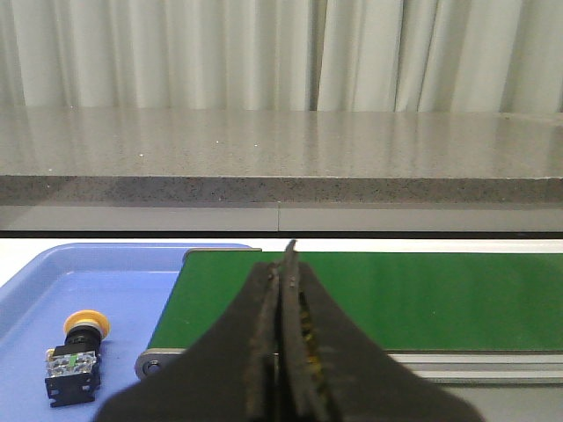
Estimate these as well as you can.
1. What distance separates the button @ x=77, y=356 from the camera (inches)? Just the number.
13.8
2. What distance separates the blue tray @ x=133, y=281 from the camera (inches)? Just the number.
20.0
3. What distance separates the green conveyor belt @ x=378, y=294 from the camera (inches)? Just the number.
14.8
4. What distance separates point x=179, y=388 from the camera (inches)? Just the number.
2.4
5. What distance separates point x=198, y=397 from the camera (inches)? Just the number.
2.3
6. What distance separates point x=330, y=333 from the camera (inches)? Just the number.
3.1
